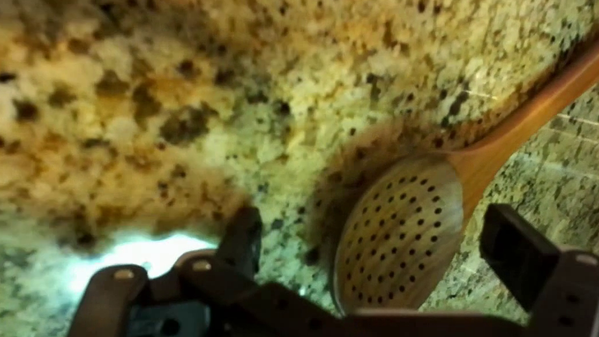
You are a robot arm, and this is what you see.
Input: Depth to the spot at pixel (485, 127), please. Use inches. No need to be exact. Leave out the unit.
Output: 8
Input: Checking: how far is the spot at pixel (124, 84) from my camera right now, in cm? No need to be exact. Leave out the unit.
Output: 12
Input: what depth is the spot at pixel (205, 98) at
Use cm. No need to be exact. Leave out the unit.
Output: 13
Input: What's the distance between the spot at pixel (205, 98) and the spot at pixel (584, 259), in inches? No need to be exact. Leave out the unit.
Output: 4
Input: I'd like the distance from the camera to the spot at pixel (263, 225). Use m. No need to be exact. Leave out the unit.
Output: 0.16
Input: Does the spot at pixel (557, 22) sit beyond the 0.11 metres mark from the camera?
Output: yes
